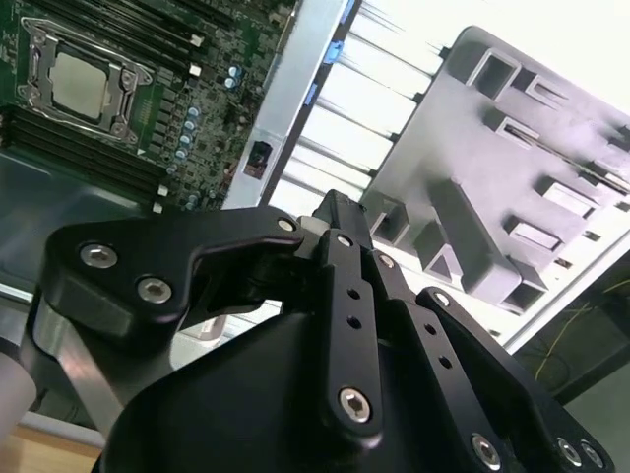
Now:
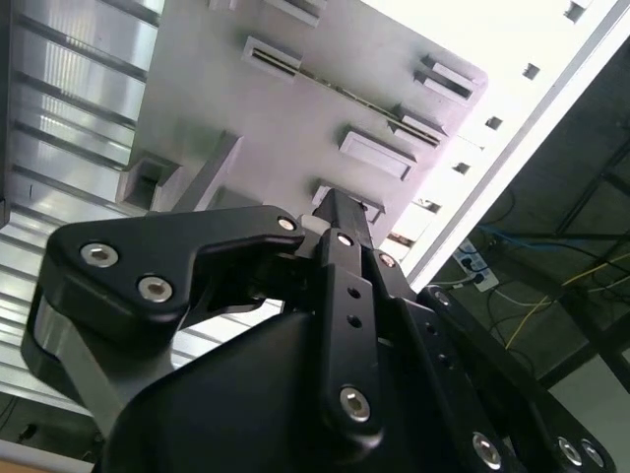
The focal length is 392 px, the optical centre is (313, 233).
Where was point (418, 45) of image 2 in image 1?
[617, 119]
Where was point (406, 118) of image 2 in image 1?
[608, 175]
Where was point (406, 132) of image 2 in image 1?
[603, 184]
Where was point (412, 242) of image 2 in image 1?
[571, 265]
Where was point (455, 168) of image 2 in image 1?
[617, 206]
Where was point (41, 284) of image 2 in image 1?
on the gripper
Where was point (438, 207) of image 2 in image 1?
[598, 237]
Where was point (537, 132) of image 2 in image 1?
out of view
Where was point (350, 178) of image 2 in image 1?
[539, 216]
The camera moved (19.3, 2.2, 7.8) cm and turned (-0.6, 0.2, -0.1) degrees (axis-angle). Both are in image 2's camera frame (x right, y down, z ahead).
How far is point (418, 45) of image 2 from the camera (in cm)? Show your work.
Match in image 1: (617, 119)
Lens distortion: small
Without the rotation = (617, 119) rotated by (0.6, -0.2, 0.1) degrees = (616, 115)
Shift in x = 616 − 418 = 198 px
Pixels from centre = 616 − 313 = 303 px
Depth = (focal length × move right − pixels from centre × move ahead) / shift = (392 × 19.3 − 303 × 7.8) / 198 = (7565.6 − 2363.4) / 198 = 5202.2 / 198 = 26.3 cm
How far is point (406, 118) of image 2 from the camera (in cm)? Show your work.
Match in image 1: (608, 175)
Lens distortion: small
Without the rotation = (608, 175) rotated by (0.6, -0.2, 0.1) degrees = (606, 171)
Shift in x = 606 − 406 = 200 px
Pixels from centre = 606 − 313 = 293 px
Depth = (focal length × move right − pixels from centre × move ahead) / shift = (392 × 19.3 − 293 × 7.8) / 200 = (7565.6 − 2285.4) / 200 = 5280.2 / 200 = 26.4 cm
